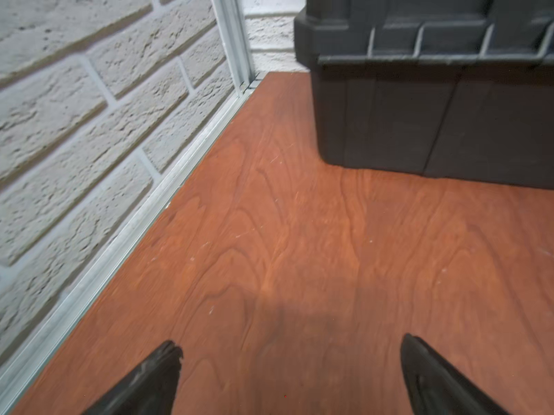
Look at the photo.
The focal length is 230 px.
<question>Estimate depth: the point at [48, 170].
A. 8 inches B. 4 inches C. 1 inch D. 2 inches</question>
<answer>A</answer>
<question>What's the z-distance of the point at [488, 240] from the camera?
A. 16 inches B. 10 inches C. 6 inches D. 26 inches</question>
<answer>C</answer>
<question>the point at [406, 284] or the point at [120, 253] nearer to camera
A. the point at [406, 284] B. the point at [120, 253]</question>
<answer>A</answer>
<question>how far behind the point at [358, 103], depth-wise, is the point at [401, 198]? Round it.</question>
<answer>1 inch</answer>
